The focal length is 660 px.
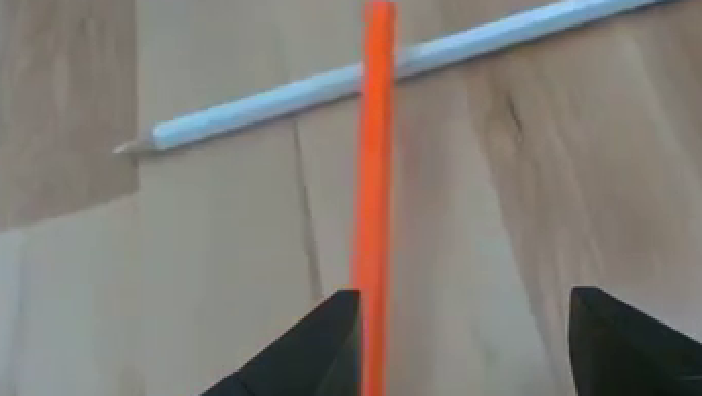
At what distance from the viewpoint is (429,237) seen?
152 mm

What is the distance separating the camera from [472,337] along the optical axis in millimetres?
139

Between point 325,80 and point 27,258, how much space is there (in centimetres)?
8.9

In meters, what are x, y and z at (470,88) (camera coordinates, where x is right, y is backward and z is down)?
(0.031, -0.167, -0.028)

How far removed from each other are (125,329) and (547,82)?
4.65 inches

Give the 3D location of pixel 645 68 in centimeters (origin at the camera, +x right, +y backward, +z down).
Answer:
(7.3, -15.7, -3.2)

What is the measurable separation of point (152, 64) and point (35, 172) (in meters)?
0.044

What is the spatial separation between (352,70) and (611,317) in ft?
0.342

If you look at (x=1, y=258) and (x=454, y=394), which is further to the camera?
(x=1, y=258)

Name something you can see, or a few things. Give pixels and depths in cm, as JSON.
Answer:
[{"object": "white pencil", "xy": [443, 50], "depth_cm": 17.0}, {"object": "orange-red pencil", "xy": [368, 215], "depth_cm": 15.1}]

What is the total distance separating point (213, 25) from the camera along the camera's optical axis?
19.7 cm

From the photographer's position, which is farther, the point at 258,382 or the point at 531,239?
the point at 531,239

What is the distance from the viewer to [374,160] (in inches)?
6.18

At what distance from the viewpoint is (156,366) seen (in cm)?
15.4

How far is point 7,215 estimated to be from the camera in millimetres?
184

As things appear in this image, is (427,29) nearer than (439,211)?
No

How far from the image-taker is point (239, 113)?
17.7cm

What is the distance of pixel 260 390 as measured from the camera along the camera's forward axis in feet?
0.228
